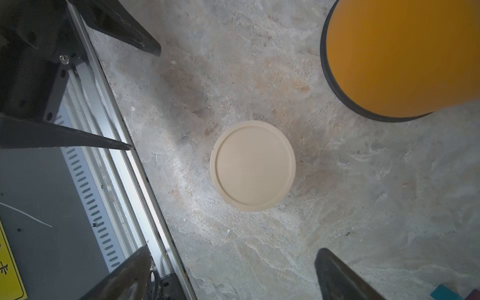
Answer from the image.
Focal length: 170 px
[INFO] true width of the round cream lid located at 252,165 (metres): 0.081
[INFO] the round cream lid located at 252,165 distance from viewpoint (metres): 0.161
